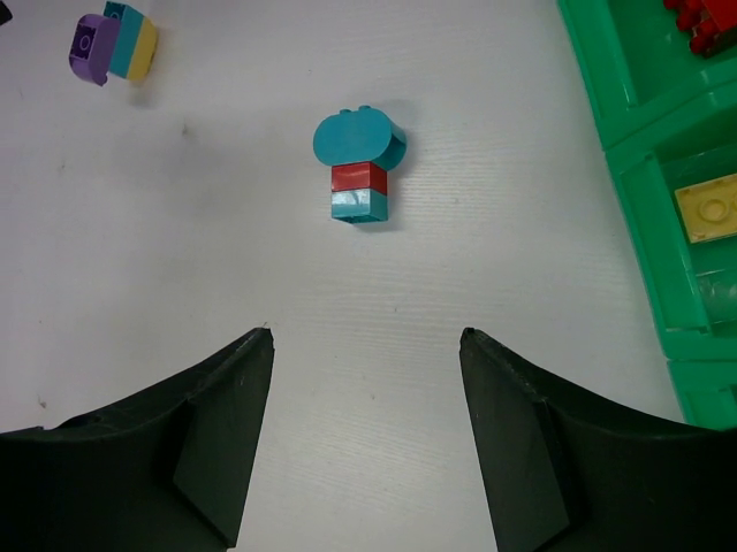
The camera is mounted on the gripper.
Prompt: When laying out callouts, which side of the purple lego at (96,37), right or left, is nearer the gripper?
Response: Right

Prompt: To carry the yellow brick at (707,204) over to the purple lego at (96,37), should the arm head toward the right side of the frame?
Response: No

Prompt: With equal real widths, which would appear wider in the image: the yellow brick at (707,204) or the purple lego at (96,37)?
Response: The yellow brick

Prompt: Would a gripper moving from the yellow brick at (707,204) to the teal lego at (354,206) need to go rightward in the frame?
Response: No

